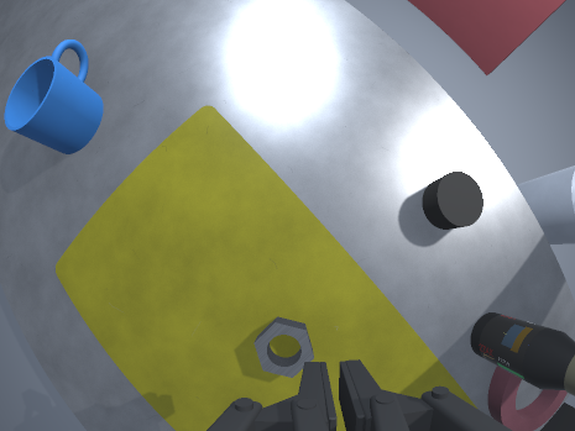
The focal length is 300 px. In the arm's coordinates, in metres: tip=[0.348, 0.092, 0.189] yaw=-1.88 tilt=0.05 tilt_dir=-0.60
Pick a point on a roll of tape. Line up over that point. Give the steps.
Roll of tape: pixel (506, 404)
Going straight down, the gripper lands at: (313, 312)
Gap right in the image ≈ 0.180 m
Gap up in the image ≈ -0.099 m
Image right, in the arm's axes = (cos(yaw), sin(yaw)) = (cos(-1.88), sin(-1.88)) = (-0.304, -0.953)
Image up, in the arm's axes = (-sin(yaw), cos(yaw)) = (0.953, -0.304)
Move = gap right · image right + gap up · image up = 0.180 · (-0.304, -0.953) + (-0.099) · (0.953, -0.304) = (-0.149, -0.141) m
Target = tip + move = (0.348, 0.092) + (-0.149, -0.141) = (0.199, -0.049) m
Length of the move = √((-0.149)² + (-0.141)²) = 0.205 m
Lined up to begin with (within 0.02 m)? 0.205 ≥ 0.02, so no
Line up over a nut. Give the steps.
Nut: pixel (283, 362)
Going straight down, the gripper lands at: (313, 312)
Gap right in the image ≈ -0.023 m
Gap up in the image ≈ -0.037 m
Image right, in the arm's axes = (cos(yaw), sin(yaw)) = (cos(-1.88), sin(-1.88)) = (-0.304, -0.953)
Image up, in the arm's axes = (-sin(yaw), cos(yaw)) = (0.953, -0.304)
Move = gap right · image right + gap up · image up = -0.023 · (-0.304, -0.953) + (-0.037) · (0.953, -0.304) = (-0.028, 0.033) m
Target = tip + move = (0.348, 0.092) + (-0.028, 0.033) = (0.320, 0.125) m
Length of the move = √((-0.028)² + 0.033²) = 0.043 m
Lined up to begin with (within 0.02 m)? 0.043 ≥ 0.02, so no
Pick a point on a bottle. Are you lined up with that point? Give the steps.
Bottle: pixel (538, 355)
Going straight down, the gripper lands at: (313, 312)
Gap right in the image ≈ 0.143 m
Gap up in the image ≈ -0.024 m
Image right, in the arm's axes = (cos(yaw), sin(yaw)) = (cos(-1.88), sin(-1.88)) = (-0.304, -0.953)
Image up, in the arm's axes = (-sin(yaw), cos(yaw)) = (0.953, -0.304)
Move = gap right · image right + gap up · image up = 0.143 · (-0.304, -0.953) + (-0.024) · (0.953, -0.304) = (-0.066, -0.129) m
Target = tip + move = (0.348, 0.092) + (-0.066, -0.129) = (0.282, -0.037) m
Length of the move = √((-0.066)² + (-0.129)²) = 0.145 m
Lined up (within 0.02 m)? 0.145 ≥ 0.02, so no
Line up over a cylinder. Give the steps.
Cylinder: pixel (453, 201)
Going straight down, the gripper lands at: (313, 312)
Gap right in the image ≈ 0.105 m
Gap up in the image ≈ 0.082 m
Image right, in the arm's axes = (cos(yaw), sin(yaw)) = (cos(-1.88), sin(-1.88)) = (-0.304, -0.953)
Image up, in the arm's axes = (-sin(yaw), cos(yaw)) = (0.953, -0.304)
Move = gap right · image right + gap up · image up = 0.105 · (-0.304, -0.953) + 0.082 · (0.953, -0.304) = (0.046, -0.125) m
Target = tip + move = (0.348, 0.092) + (0.046, -0.125) = (0.394, -0.033) m
Length of the move = √(0.046² + (-0.125)²) = 0.133 m
Lined up to begin with (within 0.02 m)? 0.133 ≥ 0.02, so no
